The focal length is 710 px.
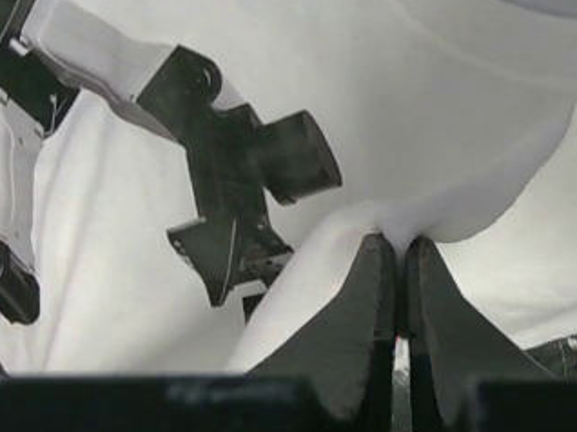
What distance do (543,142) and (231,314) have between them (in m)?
0.183

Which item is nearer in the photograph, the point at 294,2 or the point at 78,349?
the point at 294,2

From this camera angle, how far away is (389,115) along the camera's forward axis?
0.918 feet

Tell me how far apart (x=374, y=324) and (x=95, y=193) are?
289mm

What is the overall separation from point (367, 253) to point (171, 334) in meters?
0.278

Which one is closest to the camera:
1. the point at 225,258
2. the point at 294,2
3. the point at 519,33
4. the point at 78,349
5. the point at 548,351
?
the point at 519,33

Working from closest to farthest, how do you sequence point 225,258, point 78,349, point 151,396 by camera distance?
point 151,396
point 225,258
point 78,349

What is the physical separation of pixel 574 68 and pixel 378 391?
0.670ft

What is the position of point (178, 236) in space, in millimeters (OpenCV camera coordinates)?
(-51, 9, 357)

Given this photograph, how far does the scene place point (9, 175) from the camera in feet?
1.258

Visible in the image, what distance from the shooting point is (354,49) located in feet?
0.894

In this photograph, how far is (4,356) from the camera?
46.2 cm

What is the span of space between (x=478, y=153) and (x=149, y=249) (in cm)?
17.6

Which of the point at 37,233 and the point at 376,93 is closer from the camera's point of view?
the point at 376,93

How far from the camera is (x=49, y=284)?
1.348ft

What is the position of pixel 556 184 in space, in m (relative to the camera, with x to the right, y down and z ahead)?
(0.100, -0.012, 0.256)

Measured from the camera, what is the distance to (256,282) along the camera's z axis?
1.160 ft

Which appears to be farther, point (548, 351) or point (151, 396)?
point (548, 351)

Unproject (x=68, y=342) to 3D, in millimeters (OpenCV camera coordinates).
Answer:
(-122, 70, 431)

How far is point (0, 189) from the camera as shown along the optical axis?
39.1 cm

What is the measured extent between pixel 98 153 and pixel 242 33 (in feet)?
0.336

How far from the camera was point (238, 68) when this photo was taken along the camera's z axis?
29.8cm

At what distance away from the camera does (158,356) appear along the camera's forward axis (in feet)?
1.334
